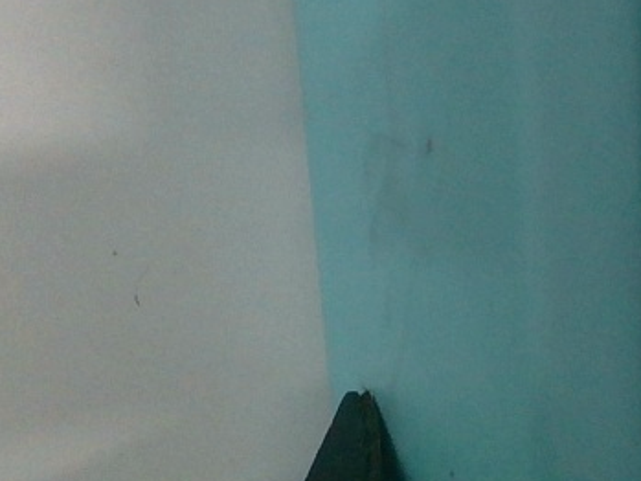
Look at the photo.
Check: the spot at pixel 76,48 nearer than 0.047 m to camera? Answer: No.
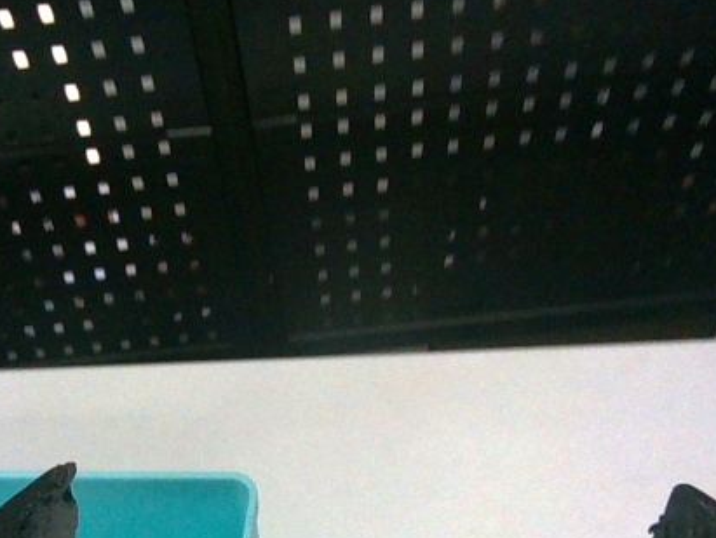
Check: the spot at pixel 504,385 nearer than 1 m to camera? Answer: Yes.
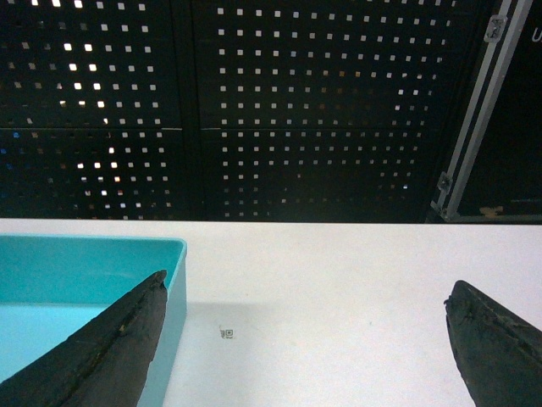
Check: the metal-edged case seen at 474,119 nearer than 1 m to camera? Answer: Yes.
